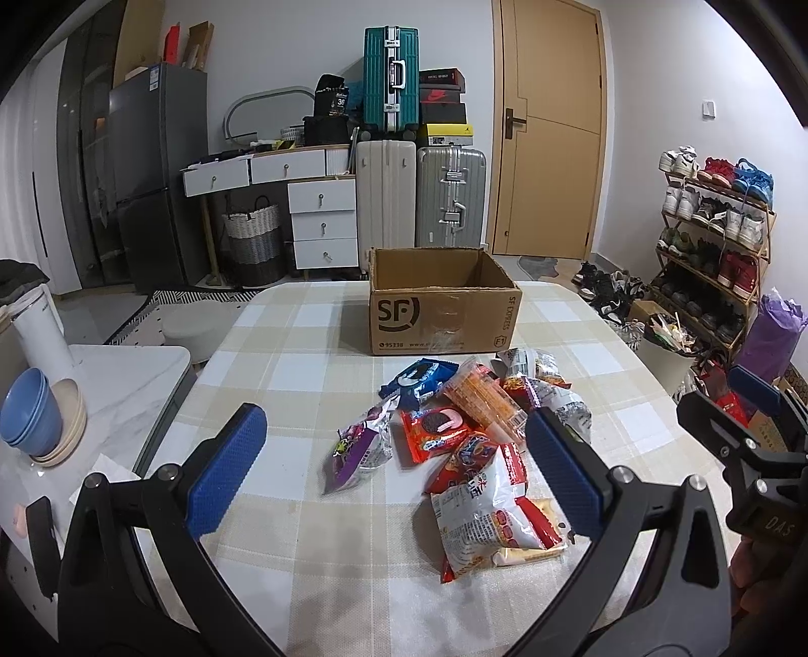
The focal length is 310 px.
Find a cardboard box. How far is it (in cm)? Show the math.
Pixel: (433, 299)
Opposite edges: (369, 301), (520, 301)
Size in pixels = 520 - 369 = 151 px
True size: about 21.2 cm
Distance = focal length * true size / size in pixels = 310 * 21.2 / 151 = 43.5 cm
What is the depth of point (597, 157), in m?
2.181
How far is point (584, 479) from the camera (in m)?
0.061
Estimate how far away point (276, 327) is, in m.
0.500
